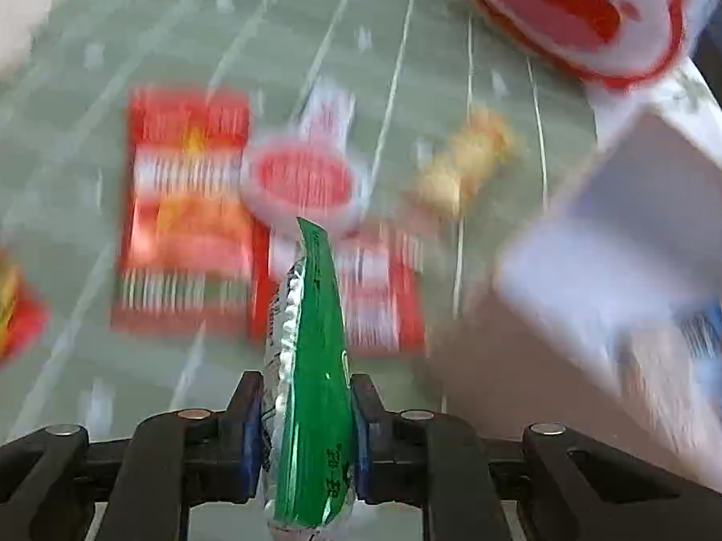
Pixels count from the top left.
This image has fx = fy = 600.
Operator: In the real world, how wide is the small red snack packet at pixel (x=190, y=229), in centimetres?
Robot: 5.6
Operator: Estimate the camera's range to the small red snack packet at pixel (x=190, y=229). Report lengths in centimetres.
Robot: 25.6
